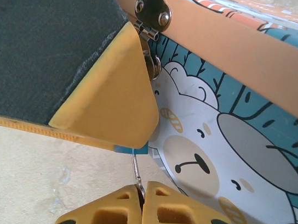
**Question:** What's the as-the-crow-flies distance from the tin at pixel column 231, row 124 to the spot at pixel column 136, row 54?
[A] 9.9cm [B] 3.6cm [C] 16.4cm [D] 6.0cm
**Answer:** B

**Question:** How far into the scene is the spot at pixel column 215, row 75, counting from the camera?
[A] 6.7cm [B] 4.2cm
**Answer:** A

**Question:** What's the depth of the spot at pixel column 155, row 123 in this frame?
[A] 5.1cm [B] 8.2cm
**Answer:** B

